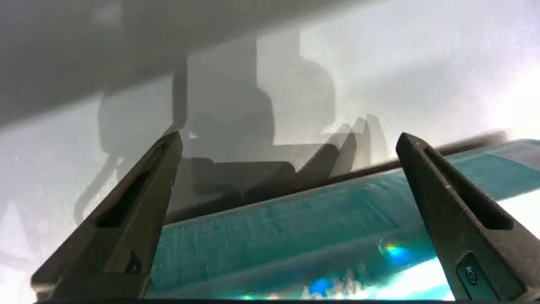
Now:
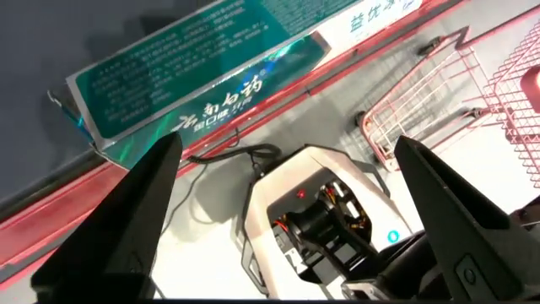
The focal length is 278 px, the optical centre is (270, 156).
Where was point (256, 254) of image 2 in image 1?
out of view
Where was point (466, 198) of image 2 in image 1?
on the gripper
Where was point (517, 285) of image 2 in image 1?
on the gripper
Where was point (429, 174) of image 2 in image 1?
on the gripper
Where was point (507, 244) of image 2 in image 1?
on the gripper
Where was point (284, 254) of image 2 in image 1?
out of view
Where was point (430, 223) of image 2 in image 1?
on the gripper
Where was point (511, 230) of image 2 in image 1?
on the gripper
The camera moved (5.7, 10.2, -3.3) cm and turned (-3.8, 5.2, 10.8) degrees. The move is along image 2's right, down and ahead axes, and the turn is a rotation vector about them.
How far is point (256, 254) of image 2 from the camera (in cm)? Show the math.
Same point in image 1: out of view, so can't triangulate
Depth ≈ 93.5 cm
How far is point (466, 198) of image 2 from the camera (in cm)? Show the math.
Same point in image 1: it moves with the camera, so can't triangulate
Depth ≈ 9.6 cm
